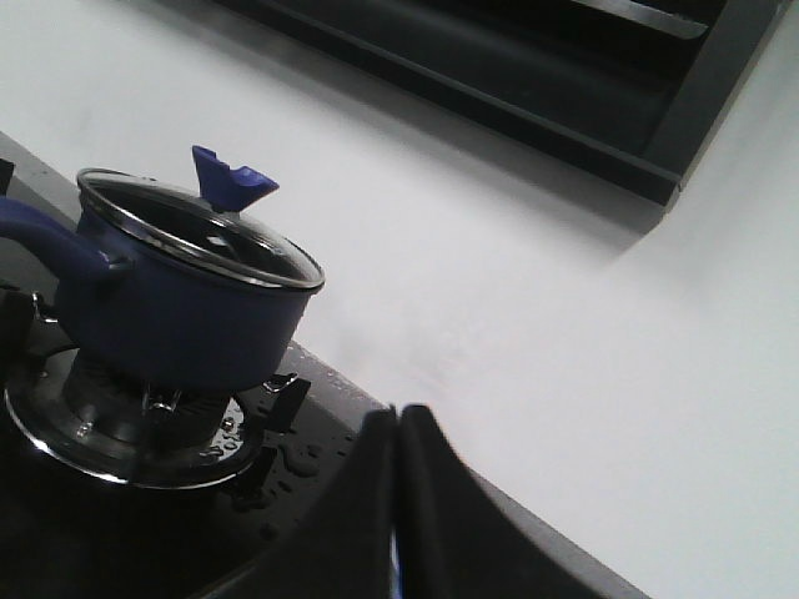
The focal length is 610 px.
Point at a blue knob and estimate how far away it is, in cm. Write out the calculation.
Position in the image: (231, 177)
Edges: (216, 211), (234, 169)
Apparent span = sqrt((234 - 216)^2 + (211 - 169)^2) = 46 px
Real span: about 3.3 cm
Depth = focal length * real span / apparent span = 610 * 3.3 / 46 = 43.8 cm
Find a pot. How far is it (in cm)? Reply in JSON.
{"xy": [180, 311], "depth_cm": 36.8}
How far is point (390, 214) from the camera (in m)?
0.68
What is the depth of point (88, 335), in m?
0.39
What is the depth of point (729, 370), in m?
0.53
